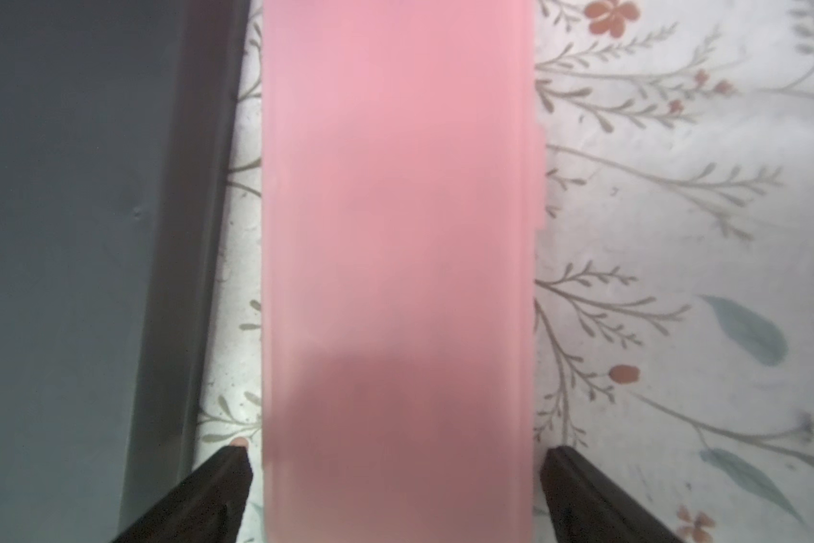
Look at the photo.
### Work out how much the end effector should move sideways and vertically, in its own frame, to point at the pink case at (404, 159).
Right: 0.2 centimetres, up: 7.5 centimetres.

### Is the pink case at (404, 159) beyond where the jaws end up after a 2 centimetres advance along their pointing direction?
Yes.

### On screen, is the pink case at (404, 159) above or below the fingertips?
Above.

